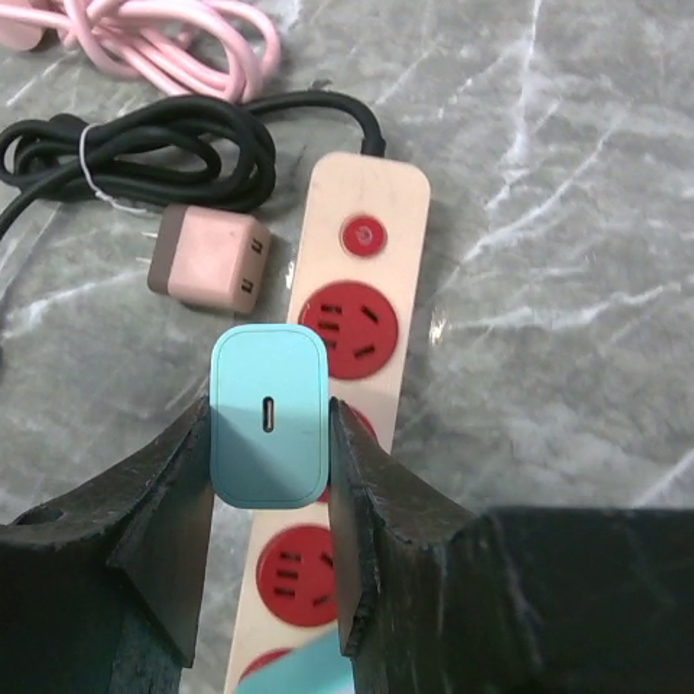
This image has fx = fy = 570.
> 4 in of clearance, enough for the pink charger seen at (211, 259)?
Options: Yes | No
Yes
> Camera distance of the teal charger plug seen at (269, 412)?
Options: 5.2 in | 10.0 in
5.2 in
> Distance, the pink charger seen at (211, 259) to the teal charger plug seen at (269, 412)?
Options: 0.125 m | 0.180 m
0.125 m
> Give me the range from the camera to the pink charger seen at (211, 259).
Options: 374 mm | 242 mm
242 mm
